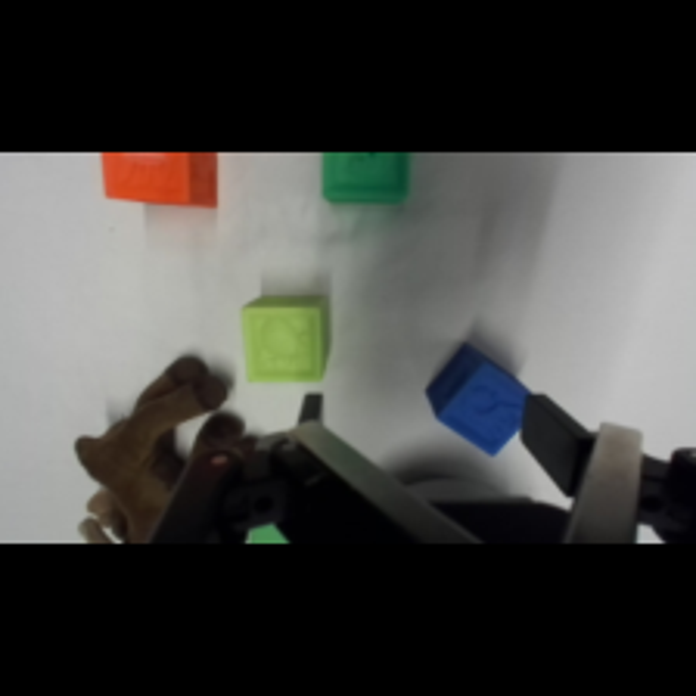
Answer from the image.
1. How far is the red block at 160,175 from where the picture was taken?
about 0.241m
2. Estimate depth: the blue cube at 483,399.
about 0.272m
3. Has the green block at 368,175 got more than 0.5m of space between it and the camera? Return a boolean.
false
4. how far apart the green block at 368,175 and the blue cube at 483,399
about 0.173m
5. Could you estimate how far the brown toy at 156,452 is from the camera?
about 0.316m
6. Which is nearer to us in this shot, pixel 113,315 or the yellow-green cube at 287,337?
the yellow-green cube at 287,337
